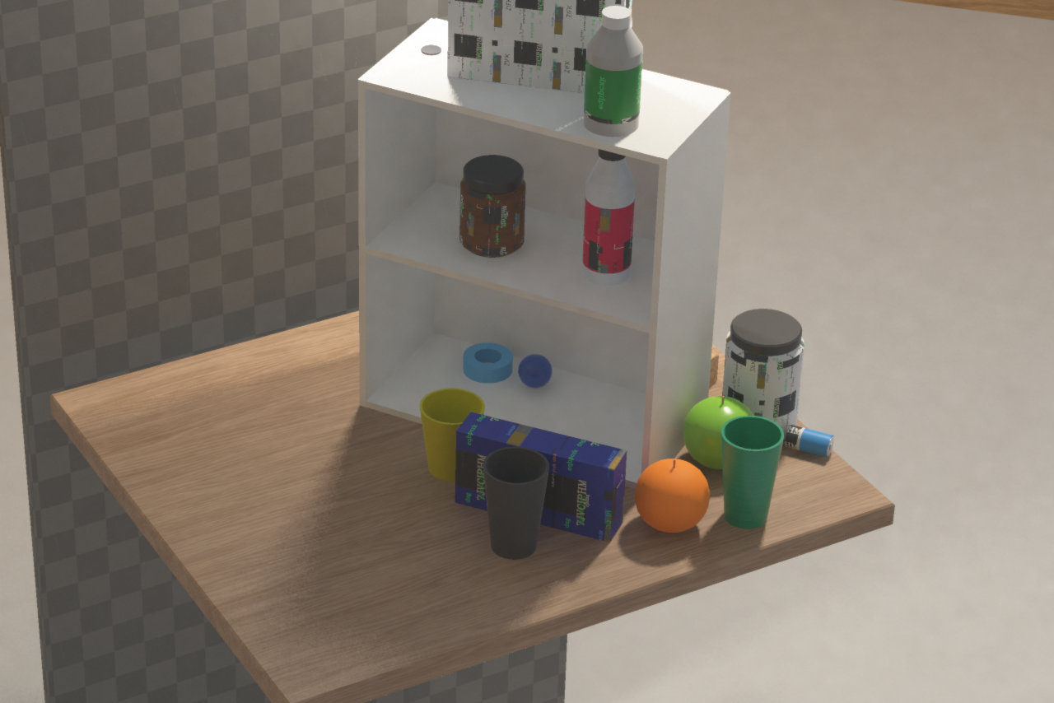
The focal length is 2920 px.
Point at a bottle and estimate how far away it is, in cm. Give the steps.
Pixel: (613, 76)
Opposite edges: (586, 69), (642, 72)
Size in the image = √((642 - 586)² + (72 - 69)²) = 56 px
True size ≈ 5.8 cm
Distance = focal length × true size / size in the image = 2920 × 5.8 / 56 = 302.4 cm
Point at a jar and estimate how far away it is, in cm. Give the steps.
Pixel: (765, 365)
Opposite edges: (758, 416), (768, 308)
Size in the image = √((768 - 758)² + (416 - 308)²) = 108 px
True size ≈ 12.2 cm
Distance = focal length × true size / size in the image = 2920 × 12.2 / 108 = 329.9 cm
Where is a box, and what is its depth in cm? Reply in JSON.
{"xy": [571, 476], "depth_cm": 313.0}
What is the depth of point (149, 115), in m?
3.318
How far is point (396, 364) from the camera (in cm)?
341.2
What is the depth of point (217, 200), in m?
3.424
